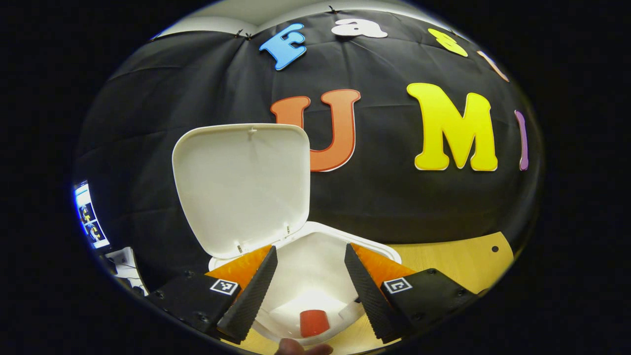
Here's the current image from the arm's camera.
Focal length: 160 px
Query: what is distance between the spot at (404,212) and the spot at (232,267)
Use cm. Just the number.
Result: 47.4
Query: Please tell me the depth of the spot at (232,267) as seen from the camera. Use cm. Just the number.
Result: 8.8
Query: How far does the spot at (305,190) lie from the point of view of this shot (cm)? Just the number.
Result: 23.8
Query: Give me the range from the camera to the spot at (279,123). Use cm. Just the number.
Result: 49.3
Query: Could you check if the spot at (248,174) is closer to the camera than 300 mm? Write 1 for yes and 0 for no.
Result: 1
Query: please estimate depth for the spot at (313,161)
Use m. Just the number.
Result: 0.481
